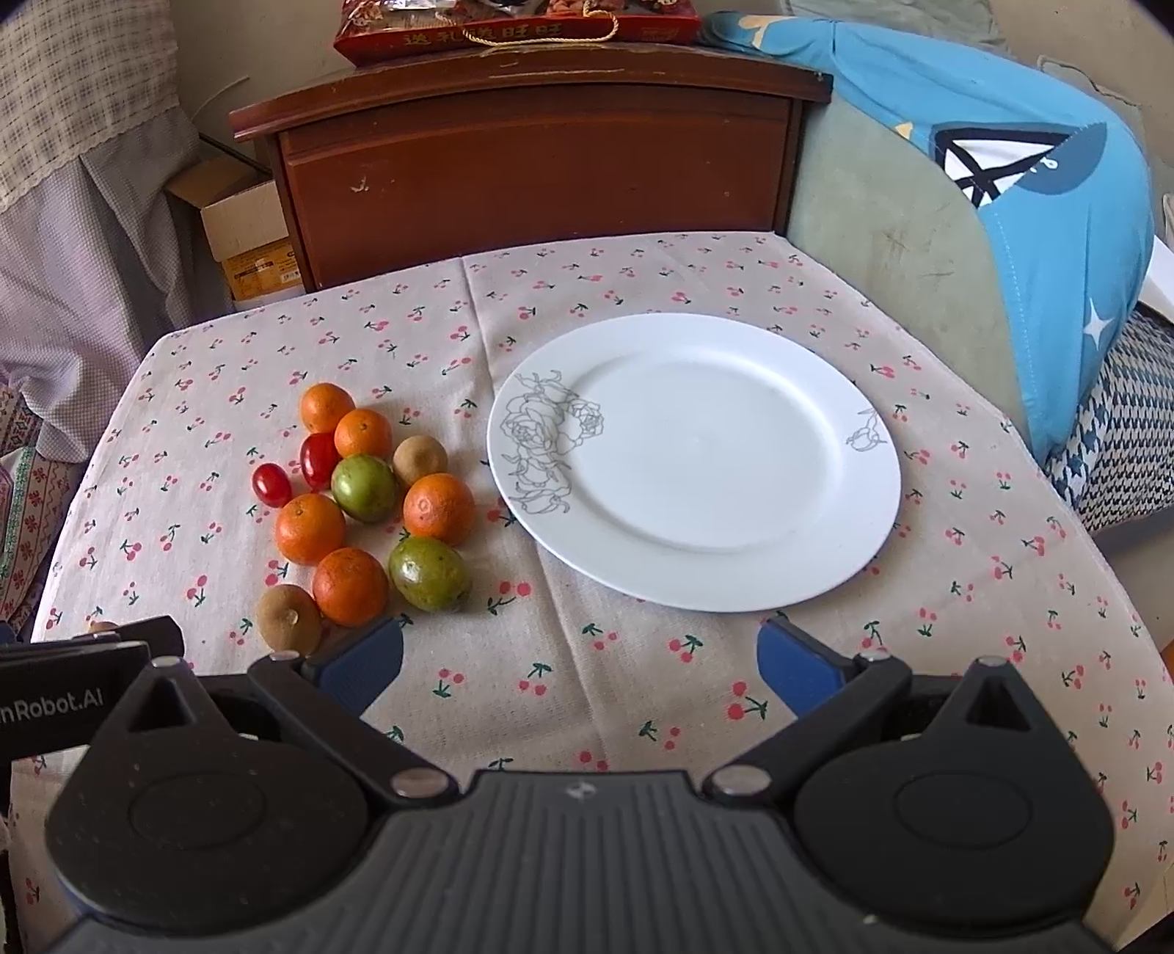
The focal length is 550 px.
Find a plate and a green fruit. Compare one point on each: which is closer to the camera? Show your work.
Plate: at (844, 529), depth ≈ 22.1 cm
Green fruit: at (430, 573), depth ≈ 19.7 cm
Comparison: 19.7 < 22.1
Closer: green fruit
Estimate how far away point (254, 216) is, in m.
0.45
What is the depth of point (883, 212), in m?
0.33
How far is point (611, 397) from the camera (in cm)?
28.7
